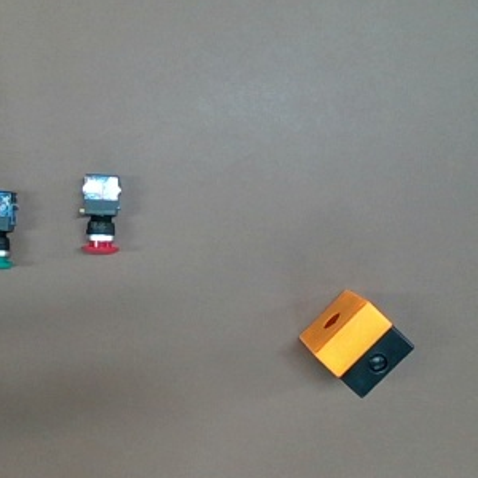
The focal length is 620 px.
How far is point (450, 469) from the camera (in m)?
0.681
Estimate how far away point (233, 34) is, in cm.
60.8
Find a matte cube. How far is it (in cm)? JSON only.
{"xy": [349, 338], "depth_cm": 58.1}
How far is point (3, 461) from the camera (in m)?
0.689
